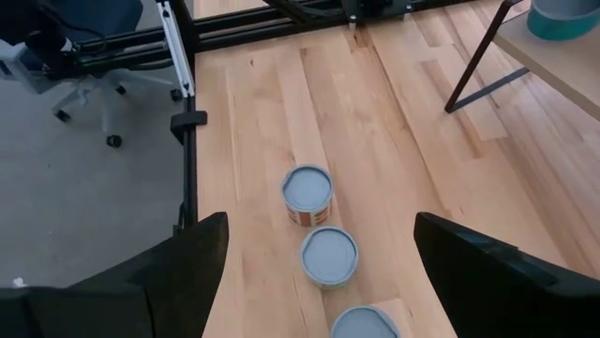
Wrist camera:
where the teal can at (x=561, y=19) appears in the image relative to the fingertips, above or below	Above
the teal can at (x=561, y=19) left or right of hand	Right
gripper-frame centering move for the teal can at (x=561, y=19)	258 mm to the right, 93 mm up
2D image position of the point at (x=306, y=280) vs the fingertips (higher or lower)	Lower
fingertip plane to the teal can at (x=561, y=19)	247 mm
